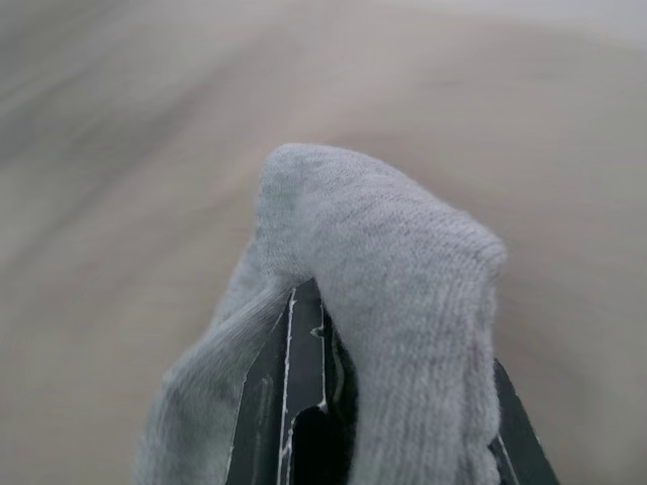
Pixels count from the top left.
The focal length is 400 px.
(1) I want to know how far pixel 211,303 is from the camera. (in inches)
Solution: 4.9
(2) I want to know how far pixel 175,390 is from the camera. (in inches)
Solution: 3.5
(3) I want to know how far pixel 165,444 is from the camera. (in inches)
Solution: 3.3
